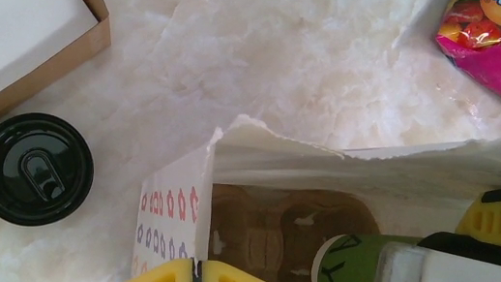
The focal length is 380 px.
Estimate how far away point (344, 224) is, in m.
0.33
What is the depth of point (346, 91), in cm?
41.0
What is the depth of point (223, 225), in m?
0.33
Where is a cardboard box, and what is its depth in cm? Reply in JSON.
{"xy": [95, 41], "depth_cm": 33.0}
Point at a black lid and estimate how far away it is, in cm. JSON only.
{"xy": [34, 165], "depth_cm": 31.8}
